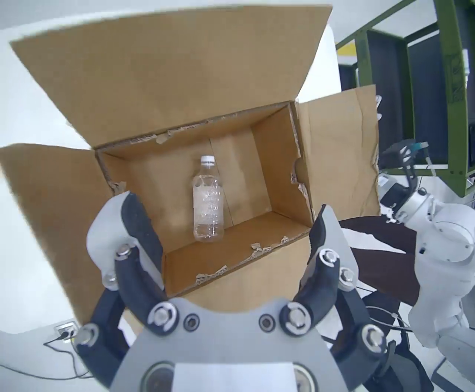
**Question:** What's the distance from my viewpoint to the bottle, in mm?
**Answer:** approx. 351 mm

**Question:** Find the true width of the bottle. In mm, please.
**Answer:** approx. 61 mm

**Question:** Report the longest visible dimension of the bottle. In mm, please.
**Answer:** approx. 177 mm

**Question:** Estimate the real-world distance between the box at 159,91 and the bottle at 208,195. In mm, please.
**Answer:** approx. 202 mm

